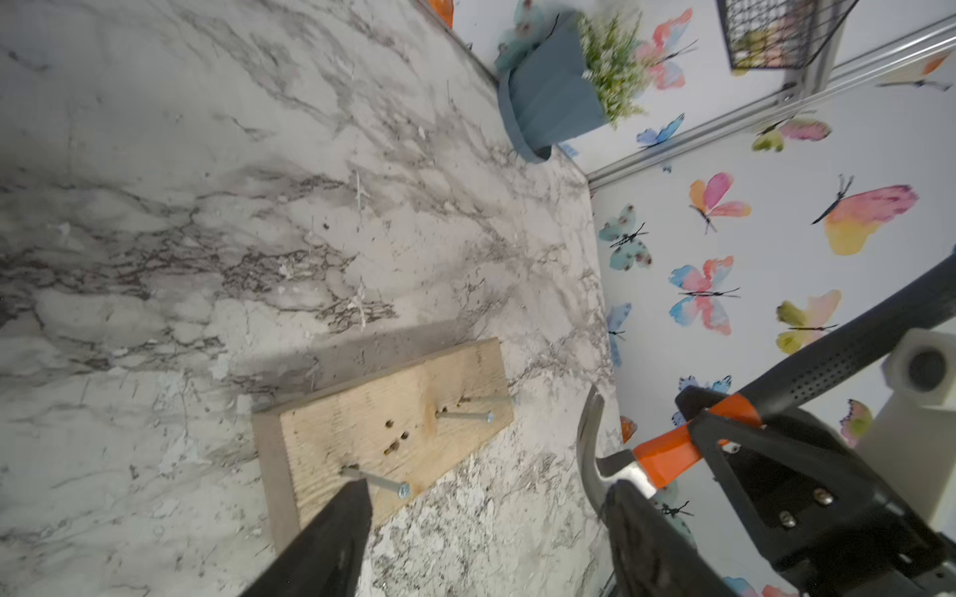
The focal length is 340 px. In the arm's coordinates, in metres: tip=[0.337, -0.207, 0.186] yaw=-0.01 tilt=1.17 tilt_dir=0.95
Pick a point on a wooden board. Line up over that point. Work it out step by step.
Wooden board: at (336, 430)
Where the gripper would land: (242, 472)
Error right in the image ≈ 0.028 m
Error up in the image ≈ 0.021 m
Image right, in the arm's axes = (cos(yaw), sin(yaw)) = (cos(-0.01), sin(-0.01)) = (1.000, -0.010)
Image up, in the arm's axes = (-sin(yaw), cos(yaw)) = (0.010, 1.000)
Move = error right × image right + error up × image up = 0.028 × (1.000, -0.010) + 0.021 × (0.010, 1.000) = (0.028, 0.021) m
New position = tip + move = (0.337, -0.207) + (0.028, 0.021) = (0.365, -0.186) m
Distance to move = √(0.028² + 0.021²) = 0.035 m
Lined up to begin with (within 0.02 m)? 0.035 ≥ 0.02, so no
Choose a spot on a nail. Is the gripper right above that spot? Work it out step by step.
Nail: at (459, 415)
Where the gripper would land: (242, 472)
Error right in the image ≈ 0.112 m
Error up in the image ≈ 0.033 m
Image right, in the arm's axes = (cos(yaw), sin(yaw)) = (cos(-0.01), sin(-0.01)) = (1.000, -0.010)
Image up, in the arm's axes = (-sin(yaw), cos(yaw)) = (0.010, 1.000)
Move = error right × image right + error up × image up = 0.112 × (1.000, -0.010) + 0.033 × (0.010, 1.000) = (0.112, 0.032) m
New position = tip + move = (0.337, -0.207) + (0.112, 0.032) = (0.449, -0.175) m
Distance to move = √(0.112² + 0.032²) = 0.116 m
Lined up (within 0.02 m)? 0.116 ≥ 0.02, so no
